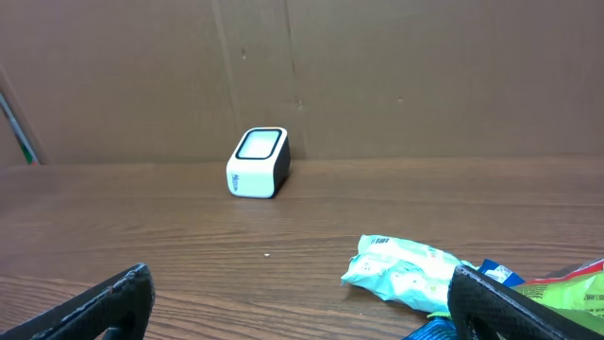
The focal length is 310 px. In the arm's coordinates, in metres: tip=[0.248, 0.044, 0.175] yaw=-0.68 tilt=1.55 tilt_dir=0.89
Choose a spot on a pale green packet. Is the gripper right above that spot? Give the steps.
Pale green packet: at (399, 268)
Spot straight below the gripper: below the image
Error right in the image ≈ 0.081 m
Error up in the image ≈ 0.164 m
Image right, in the arm's axes = (cos(yaw), sin(yaw)) = (cos(-0.68), sin(-0.68)) = (0.778, -0.629)
Image up, in the arm's axes = (-sin(yaw), cos(yaw)) = (0.629, 0.778)
Move = error right × image right + error up × image up = 0.081 × (0.778, -0.629) + 0.164 × (0.629, 0.778) = (0.166, 0.077) m
Target = tip + move = (0.248, 0.044) + (0.166, 0.077) = (0.414, 0.121) m
Length of the move = √(0.166² + 0.077²) = 0.183 m
Lined up (within 0.02 m)? 0.183 ≥ 0.02, so no
